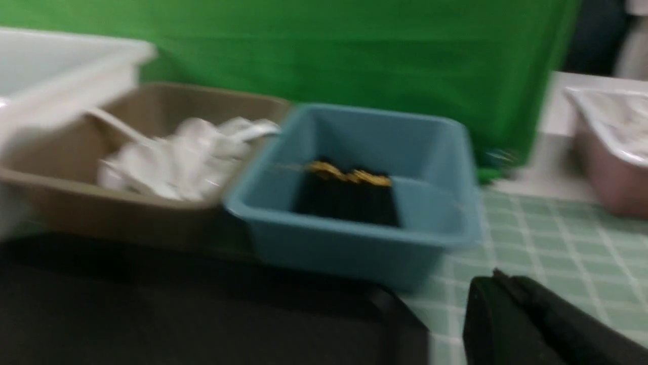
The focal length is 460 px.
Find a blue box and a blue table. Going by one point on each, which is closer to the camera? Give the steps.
Blue box: pixel (355, 253), depth ≈ 40.9 cm
Blue table: pixel (557, 243), depth ≈ 53.0 cm
Compare the depths: 40.9 < 53.0
Closer to the camera: blue box
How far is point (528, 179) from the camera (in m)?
0.666
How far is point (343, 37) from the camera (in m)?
0.612
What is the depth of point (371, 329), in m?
0.396
